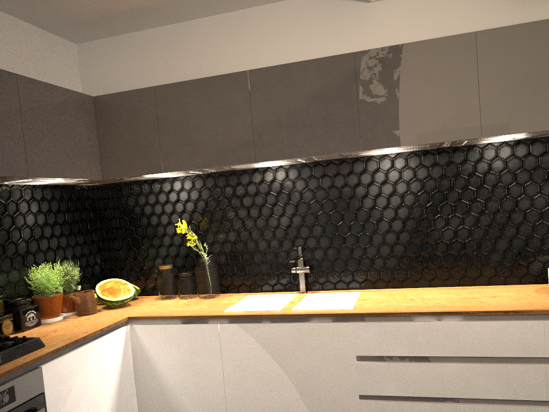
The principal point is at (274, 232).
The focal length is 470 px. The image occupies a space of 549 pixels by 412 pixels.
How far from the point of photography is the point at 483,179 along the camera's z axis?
2.73 meters

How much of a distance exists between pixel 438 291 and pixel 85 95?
7.95 ft

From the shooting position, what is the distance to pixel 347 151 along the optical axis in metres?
2.59

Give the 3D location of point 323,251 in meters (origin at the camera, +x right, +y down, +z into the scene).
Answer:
(0.31, 0.12, 3.02)

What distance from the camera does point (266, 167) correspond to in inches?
121

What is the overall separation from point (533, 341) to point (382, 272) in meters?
0.95

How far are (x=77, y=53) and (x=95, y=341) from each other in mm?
2129

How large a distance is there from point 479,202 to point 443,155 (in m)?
0.34

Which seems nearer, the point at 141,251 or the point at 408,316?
the point at 408,316

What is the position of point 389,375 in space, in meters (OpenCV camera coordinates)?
(0.57, 0.71, 2.37)

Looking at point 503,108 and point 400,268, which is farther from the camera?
point 400,268

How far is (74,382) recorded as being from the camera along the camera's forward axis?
7.58 ft

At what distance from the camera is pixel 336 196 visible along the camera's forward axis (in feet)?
9.73

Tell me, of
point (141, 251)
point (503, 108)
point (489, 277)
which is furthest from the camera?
point (141, 251)

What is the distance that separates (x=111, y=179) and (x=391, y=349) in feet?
6.67

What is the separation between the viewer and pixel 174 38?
10.5ft

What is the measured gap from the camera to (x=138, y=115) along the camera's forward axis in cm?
292

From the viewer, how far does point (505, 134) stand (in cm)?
237

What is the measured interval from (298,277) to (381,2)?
5.71 feet

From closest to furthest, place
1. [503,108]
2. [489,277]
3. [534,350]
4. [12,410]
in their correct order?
[12,410] < [534,350] < [503,108] < [489,277]

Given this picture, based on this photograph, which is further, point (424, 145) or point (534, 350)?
point (424, 145)

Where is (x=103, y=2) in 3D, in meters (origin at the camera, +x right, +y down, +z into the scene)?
(-1.00, -1.34, 2.78)

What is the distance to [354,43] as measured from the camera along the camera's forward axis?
9.44 ft
